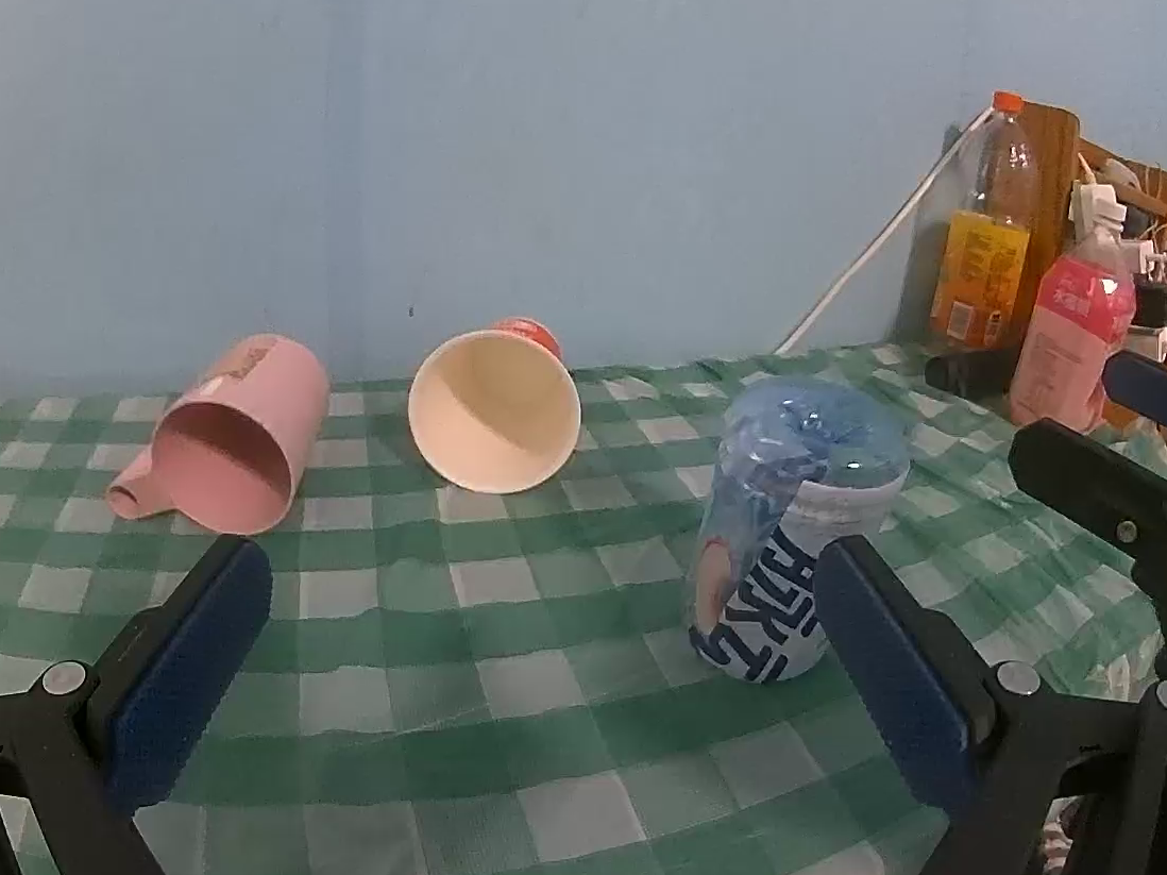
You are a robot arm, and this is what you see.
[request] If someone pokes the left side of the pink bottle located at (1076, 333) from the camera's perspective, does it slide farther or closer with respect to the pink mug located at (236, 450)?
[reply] farther
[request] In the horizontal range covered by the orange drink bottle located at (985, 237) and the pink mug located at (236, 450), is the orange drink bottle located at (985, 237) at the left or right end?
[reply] right
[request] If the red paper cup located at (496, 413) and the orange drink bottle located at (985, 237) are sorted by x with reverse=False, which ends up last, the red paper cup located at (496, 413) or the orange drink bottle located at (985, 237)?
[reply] the orange drink bottle
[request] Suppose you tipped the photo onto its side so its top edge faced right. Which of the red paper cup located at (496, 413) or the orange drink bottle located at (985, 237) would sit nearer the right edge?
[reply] the orange drink bottle
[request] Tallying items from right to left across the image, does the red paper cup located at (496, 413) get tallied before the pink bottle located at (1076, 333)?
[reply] no
